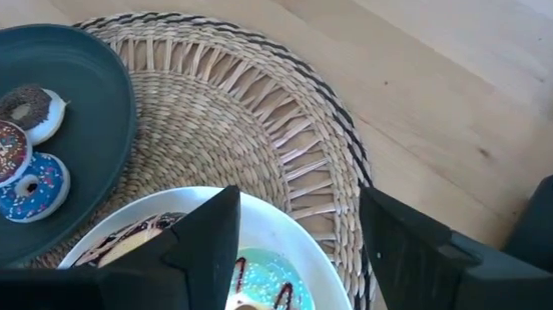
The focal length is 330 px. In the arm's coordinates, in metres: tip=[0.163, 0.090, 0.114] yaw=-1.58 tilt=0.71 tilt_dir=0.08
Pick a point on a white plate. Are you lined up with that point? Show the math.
White plate: pixel (305, 254)
Going straight down, the gripper lands at: (304, 227)
Error right in the image ~ 0.000 m
Error up in the image ~ -0.017 m
Image right, in the arm's axes = (cos(yaw), sin(yaw)) = (cos(-1.58), sin(-1.58)) = (-0.009, -1.000)
Image up, in the arm's axes = (-sin(yaw), cos(yaw)) = (1.000, -0.009)
Move = error right * image right + error up * image up = 0.000 * (-0.009, -1.000) + (-0.017) * (1.000, -0.009) = (-0.017, 0.000) m
New position = tip + move = (0.163, 0.090) + (-0.017, 0.000) = (0.146, 0.090) m
Length of the move = sqrt((-0.017)**2 + 0.000**2) = 0.017 m
Lined up (within 0.02 m)? 0.017 < 0.02, so yes
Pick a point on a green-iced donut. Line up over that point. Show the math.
Green-iced donut: pixel (259, 289)
Going straight down, the gripper lands at: (304, 227)
Error right in the image ~ -0.026 m
Error up in the image ~ -0.036 m
Image right, in the arm's axes = (cos(yaw), sin(yaw)) = (cos(-1.58), sin(-1.58)) = (-0.009, -1.000)
Image up, in the arm's axes = (-sin(yaw), cos(yaw)) = (1.000, -0.009)
Move = error right * image right + error up * image up = -0.026 * (-0.009, -1.000) + (-0.036) * (1.000, -0.009) = (-0.036, 0.026) m
New position = tip + move = (0.163, 0.090) + (-0.036, 0.026) = (0.127, 0.116) m
Length of the move = sqrt((-0.036)**2 + 0.026**2) = 0.044 m
Lined up before the move (within 0.02 m)? 0.044 >= 0.02, so no
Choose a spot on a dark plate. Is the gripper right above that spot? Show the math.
Dark plate: pixel (76, 74)
Going straight down, the gripper lands at: (304, 227)
Error right in the image ~ -0.185 m
Error up in the image ~ 0.124 m
Image right, in the arm's axes = (cos(yaw), sin(yaw)) = (cos(-1.58), sin(-1.58)) = (-0.009, -1.000)
Image up, in the arm's axes = (-sin(yaw), cos(yaw)) = (1.000, -0.009)
Move = error right * image right + error up * image up = -0.185 * (-0.009, -1.000) + 0.124 * (1.000, -0.009) = (0.126, 0.184) m
New position = tip + move = (0.163, 0.090) + (0.126, 0.184) = (0.289, 0.274) m
Length of the move = sqrt(0.126**2 + 0.184**2) = 0.223 m
Lined up (within 0.02 m)? 0.223 >= 0.02, so no
